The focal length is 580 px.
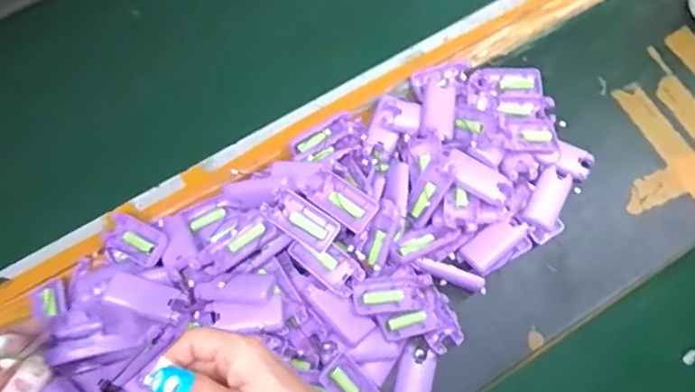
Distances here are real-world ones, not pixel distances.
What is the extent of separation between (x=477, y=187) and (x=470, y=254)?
0.280ft

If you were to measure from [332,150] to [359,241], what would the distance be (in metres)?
0.138

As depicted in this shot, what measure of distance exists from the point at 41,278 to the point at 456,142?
0.551 meters

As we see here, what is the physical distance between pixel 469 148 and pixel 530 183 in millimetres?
93

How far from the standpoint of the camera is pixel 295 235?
2.256 feet

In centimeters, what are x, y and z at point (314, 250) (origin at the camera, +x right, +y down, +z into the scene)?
(-3.9, 6.5, 69.1)

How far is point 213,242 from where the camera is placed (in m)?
0.694

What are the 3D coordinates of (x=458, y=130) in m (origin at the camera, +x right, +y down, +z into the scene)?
(0.146, -0.087, 0.764)

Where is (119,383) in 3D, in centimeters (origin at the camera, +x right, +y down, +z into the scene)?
(-25.9, 21.3, 65.7)

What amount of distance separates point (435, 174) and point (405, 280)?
0.442ft

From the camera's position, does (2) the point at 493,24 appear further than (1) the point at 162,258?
Yes

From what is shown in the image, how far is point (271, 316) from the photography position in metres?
0.658

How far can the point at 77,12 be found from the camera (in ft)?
2.806

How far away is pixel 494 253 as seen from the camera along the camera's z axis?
0.733 m

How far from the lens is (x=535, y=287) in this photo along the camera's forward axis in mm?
743

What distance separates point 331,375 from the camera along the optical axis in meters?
0.661

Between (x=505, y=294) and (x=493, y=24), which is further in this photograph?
(x=493, y=24)

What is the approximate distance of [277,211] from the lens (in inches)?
27.45

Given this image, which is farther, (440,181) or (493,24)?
(493,24)

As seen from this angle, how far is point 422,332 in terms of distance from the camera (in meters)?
0.679

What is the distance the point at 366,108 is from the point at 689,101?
45.2 centimetres
